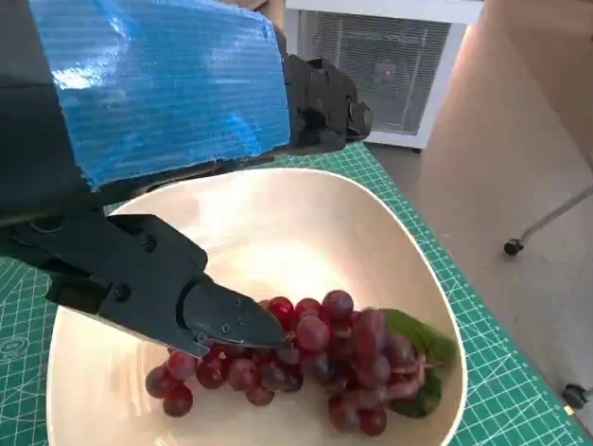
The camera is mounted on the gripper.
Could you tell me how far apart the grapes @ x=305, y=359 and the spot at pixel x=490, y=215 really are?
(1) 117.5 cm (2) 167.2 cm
(1)
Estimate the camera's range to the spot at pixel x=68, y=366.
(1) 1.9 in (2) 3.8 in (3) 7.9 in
(3)
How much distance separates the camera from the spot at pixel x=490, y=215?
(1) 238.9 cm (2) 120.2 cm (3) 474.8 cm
(2)
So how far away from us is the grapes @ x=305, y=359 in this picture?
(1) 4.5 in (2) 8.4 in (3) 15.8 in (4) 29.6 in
(2)
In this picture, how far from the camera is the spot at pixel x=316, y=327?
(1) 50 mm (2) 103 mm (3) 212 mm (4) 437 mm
(3)
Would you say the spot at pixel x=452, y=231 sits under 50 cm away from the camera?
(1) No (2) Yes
(1)
